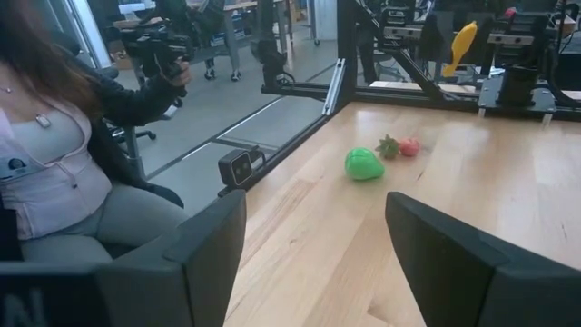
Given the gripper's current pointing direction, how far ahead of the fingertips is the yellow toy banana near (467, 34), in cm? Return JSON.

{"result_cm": 24.0}

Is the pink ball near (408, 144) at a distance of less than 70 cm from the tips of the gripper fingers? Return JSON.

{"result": true}

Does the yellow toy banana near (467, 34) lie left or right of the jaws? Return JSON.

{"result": "right"}

